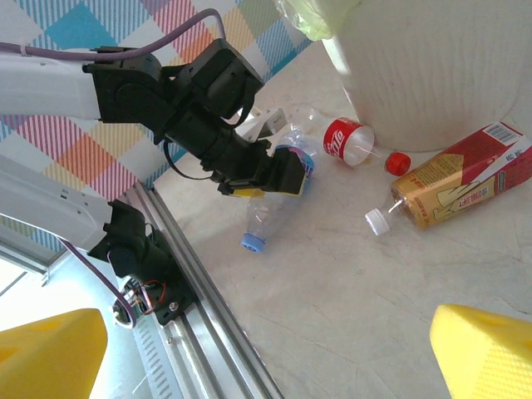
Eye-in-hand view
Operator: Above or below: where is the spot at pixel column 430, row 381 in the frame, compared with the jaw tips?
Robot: Below.
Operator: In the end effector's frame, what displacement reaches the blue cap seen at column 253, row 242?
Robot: Left by 0.016 m, down by 0.183 m, forward by 0.319 m.
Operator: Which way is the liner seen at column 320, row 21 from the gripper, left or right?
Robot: Right.
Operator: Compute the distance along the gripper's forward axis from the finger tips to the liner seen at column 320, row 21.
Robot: Approx. 0.335 m.
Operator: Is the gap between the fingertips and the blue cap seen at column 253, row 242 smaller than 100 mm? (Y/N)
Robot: N.
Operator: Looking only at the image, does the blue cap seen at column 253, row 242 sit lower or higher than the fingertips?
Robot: Higher.
